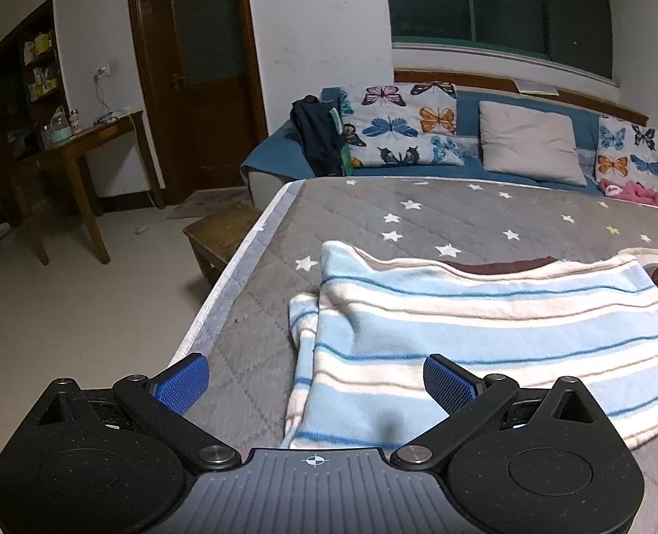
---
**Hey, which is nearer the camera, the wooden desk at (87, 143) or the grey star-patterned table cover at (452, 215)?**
grey star-patterned table cover

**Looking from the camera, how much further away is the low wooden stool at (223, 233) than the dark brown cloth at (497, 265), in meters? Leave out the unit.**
0.677

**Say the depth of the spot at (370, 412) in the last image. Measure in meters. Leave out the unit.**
0.186

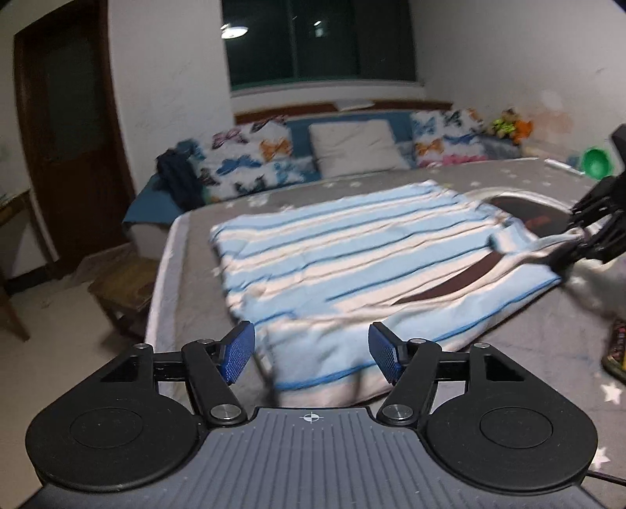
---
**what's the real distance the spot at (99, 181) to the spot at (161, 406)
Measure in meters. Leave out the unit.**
2.398

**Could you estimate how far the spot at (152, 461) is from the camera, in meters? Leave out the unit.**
0.040

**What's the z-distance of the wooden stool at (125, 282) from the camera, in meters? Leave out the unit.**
0.854

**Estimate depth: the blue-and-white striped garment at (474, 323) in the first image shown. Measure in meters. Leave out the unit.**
0.249

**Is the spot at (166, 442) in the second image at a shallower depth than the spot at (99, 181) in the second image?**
Yep

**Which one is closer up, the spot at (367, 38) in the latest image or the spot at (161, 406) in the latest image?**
spot at (161, 406) in the latest image

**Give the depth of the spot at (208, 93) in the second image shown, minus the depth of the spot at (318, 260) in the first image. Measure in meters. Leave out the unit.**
1.270

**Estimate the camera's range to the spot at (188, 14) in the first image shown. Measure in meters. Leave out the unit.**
1.636

